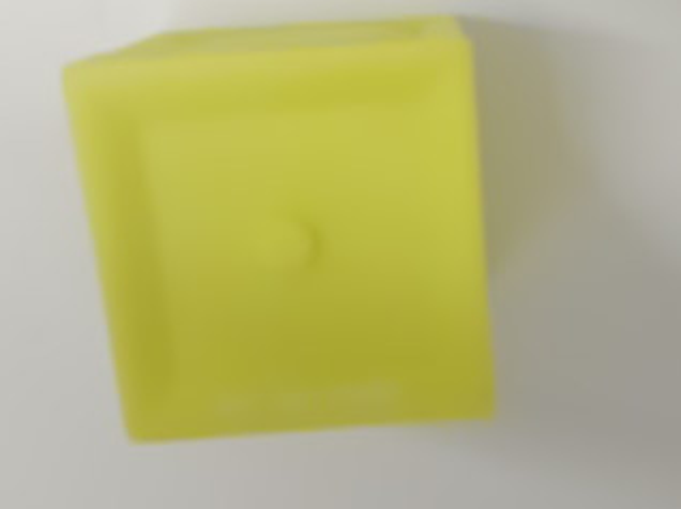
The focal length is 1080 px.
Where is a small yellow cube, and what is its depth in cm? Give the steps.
Location: (281, 176)
Edge pixels: (97, 241), (479, 214)
Size in pixels = √((479 - 97)² + (241 - 214)²) = 383 px
Physical size ≈ 5.3 cm
Depth = focal length × physical size / size in pixels = 1080 × 5.3 / 383 = 14.9 cm
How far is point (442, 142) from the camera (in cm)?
14.7
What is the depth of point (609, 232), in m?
0.20
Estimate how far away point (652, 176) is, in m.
0.20
